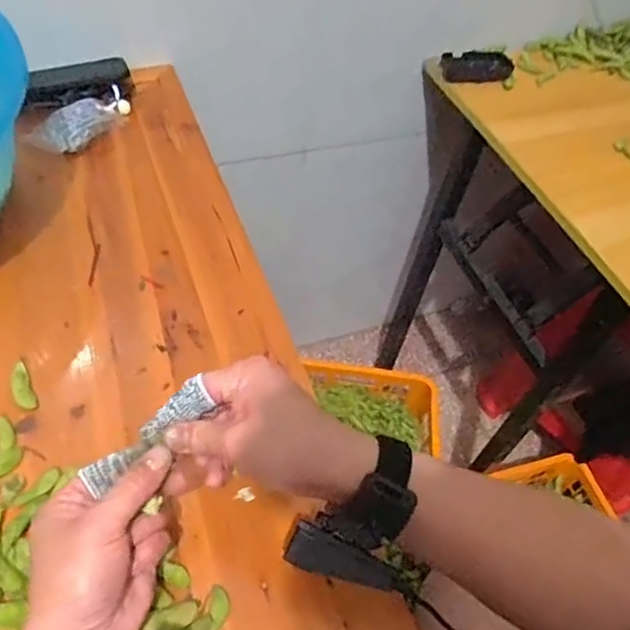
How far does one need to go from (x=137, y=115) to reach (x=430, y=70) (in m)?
0.49

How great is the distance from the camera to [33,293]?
555mm

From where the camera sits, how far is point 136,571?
355mm

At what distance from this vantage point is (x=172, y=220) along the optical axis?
24.82 inches

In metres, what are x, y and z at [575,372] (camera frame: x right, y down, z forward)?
(0.494, 0.110, 1.131)

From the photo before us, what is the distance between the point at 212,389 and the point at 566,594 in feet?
0.79

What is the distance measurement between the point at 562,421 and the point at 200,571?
99.8 cm

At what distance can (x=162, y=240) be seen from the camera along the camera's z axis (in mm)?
611

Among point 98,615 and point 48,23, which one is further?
point 48,23

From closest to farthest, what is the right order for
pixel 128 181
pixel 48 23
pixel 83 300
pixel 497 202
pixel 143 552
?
pixel 143 552 < pixel 83 300 < pixel 128 181 < pixel 497 202 < pixel 48 23

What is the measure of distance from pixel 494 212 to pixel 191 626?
0.81 metres

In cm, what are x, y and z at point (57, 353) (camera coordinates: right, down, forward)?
(-22.2, 3.3, 51.4)

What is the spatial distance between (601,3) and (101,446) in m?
1.06

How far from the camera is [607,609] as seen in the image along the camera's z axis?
0.33 meters

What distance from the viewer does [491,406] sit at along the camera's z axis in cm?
138.5

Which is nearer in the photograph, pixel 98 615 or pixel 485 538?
pixel 98 615

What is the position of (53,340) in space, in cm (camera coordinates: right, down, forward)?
(-22.9, 2.2, 52.3)

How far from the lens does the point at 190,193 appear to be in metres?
0.66

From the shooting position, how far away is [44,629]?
31.5 cm

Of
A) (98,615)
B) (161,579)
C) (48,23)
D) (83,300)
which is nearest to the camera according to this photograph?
(98,615)

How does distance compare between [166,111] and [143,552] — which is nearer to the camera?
[143,552]

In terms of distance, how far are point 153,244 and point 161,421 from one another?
10.97 inches

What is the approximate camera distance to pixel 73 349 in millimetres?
518
